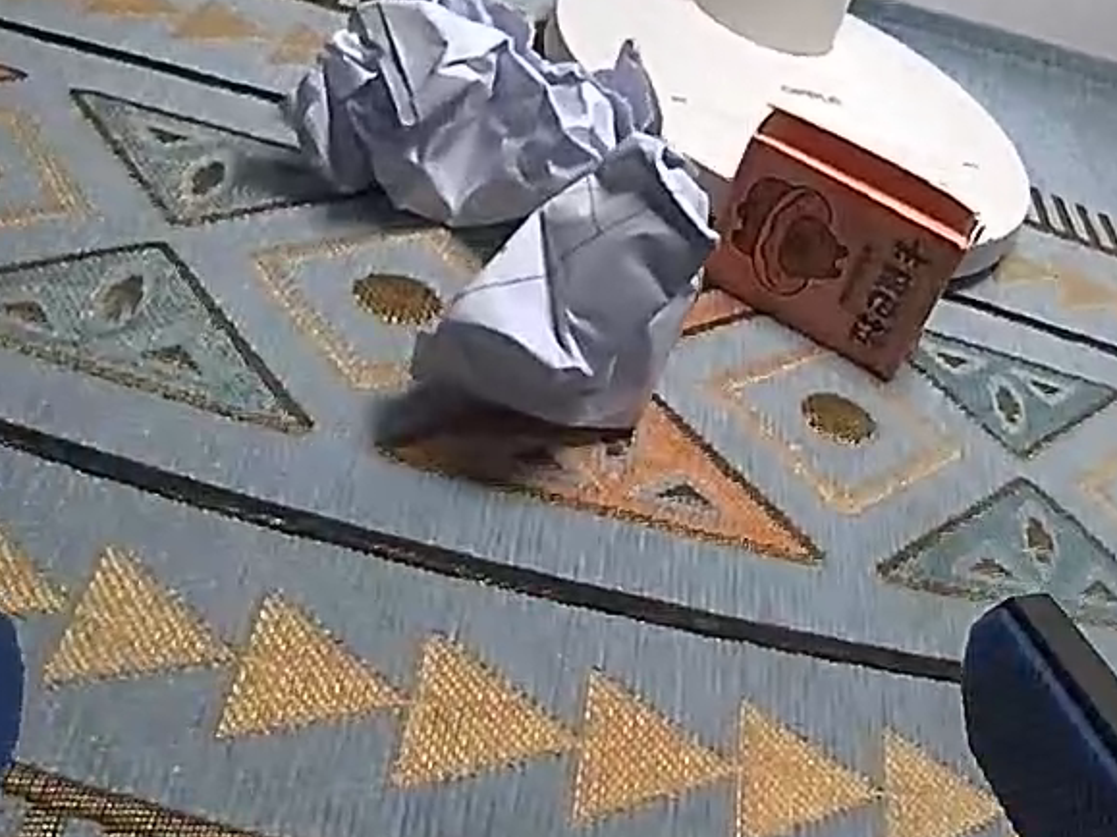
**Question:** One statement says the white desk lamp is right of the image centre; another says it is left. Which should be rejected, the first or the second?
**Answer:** the second

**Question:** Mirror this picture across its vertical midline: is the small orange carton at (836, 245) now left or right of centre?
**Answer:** left

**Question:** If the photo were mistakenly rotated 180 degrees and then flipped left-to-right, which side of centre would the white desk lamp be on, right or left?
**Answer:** right

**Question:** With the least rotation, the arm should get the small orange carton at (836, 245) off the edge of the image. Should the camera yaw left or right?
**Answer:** left

